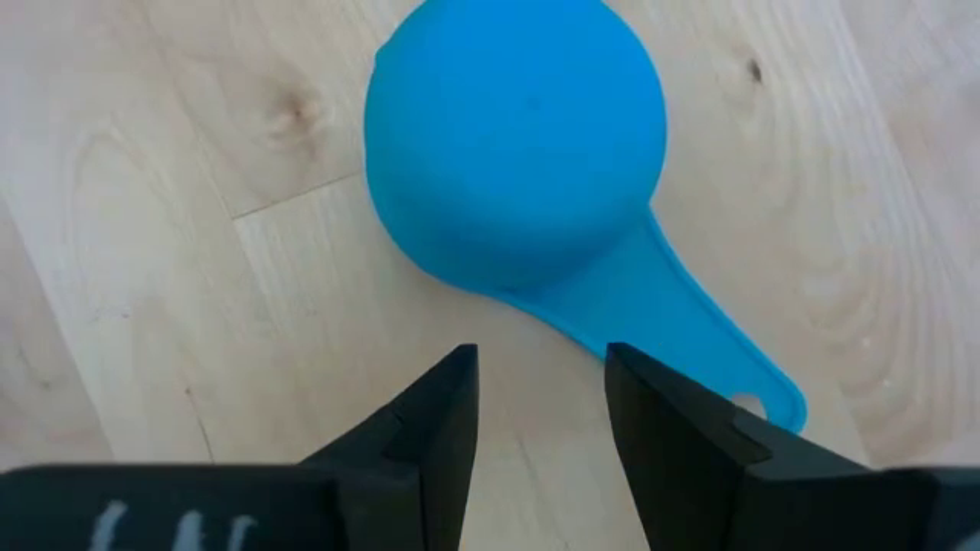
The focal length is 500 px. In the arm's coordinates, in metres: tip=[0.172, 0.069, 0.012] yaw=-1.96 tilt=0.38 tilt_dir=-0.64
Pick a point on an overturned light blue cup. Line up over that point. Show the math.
Overturned light blue cup: at (521, 140)
Spot straight below the gripper: (525, 350)
Offset right in the image ≈ -0.008 m
Offset up in the image ≈ 0.043 m
Image right, in the arm's axes = (cos(yaw), sin(yaw)) = (cos(-1.96), sin(-1.96)) = (-0.379, -0.925)
Image up, in the arm's axes = (-sin(yaw), cos(yaw)) = (0.925, -0.379)
Move = offset right × image right + offset up × image up = -0.008 × (-0.379, -0.925) + 0.043 × (0.925, -0.379) = (0.043, -0.009) m
Target = tip + move = (0.172, 0.069) + (0.043, -0.009) = (0.215, 0.060) m
Distance to move = √(0.043² + (-0.009)²) = 0.044 m
Lined up already (within 0.02 m)? 0.044 ≥ 0.02, so no
